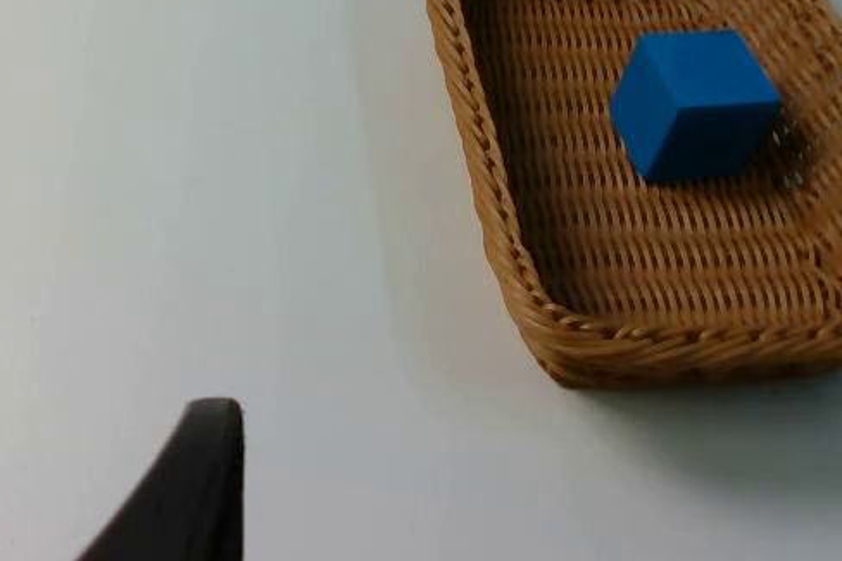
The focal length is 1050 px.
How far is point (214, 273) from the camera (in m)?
0.473
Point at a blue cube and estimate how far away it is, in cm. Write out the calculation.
Location: (696, 100)
Edges: (611, 110), (780, 103)
Apparent size = sqrt((780 - 611)^2 + (110 - 103)^2) = 169 px
Physical size ≈ 7.8 cm
Depth = focal length * physical size / apparent size = 1050 * 7.8 / 169 = 48.5 cm
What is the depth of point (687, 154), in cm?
49.8
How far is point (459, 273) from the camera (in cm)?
48.3
